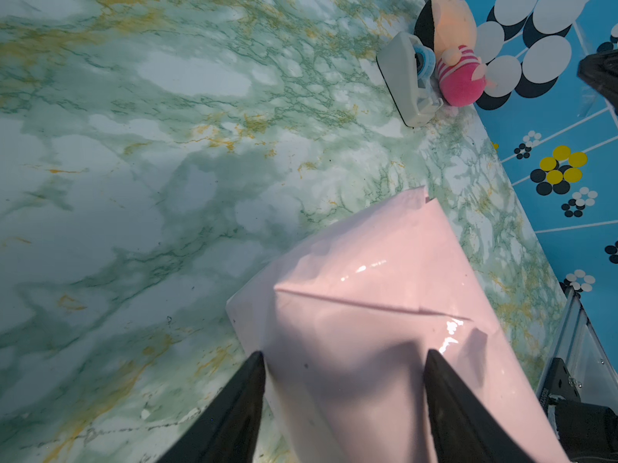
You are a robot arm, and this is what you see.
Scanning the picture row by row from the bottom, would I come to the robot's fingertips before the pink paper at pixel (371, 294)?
yes
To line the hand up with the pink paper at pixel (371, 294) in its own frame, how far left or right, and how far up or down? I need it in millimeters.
right 11 millimeters, up 25 millimeters
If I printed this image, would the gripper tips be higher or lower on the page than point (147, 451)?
higher
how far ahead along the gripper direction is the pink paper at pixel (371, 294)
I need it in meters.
0.006 meters
